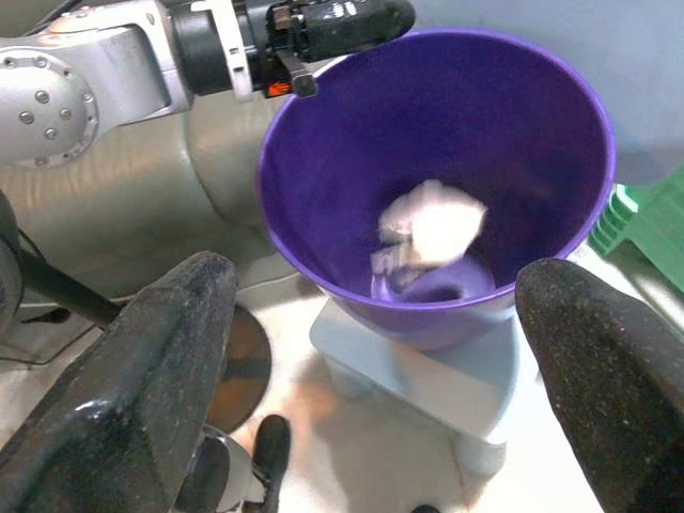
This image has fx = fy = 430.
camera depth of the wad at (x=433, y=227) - 0.528 m
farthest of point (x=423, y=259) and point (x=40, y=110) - point (x=423, y=259)
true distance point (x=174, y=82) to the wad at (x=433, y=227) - 0.367 m
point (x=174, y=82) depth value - 0.225 m
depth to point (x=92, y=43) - 0.194 m
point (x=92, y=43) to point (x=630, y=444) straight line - 0.236 m
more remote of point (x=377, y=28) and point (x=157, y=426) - point (x=377, y=28)
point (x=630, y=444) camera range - 0.064 m
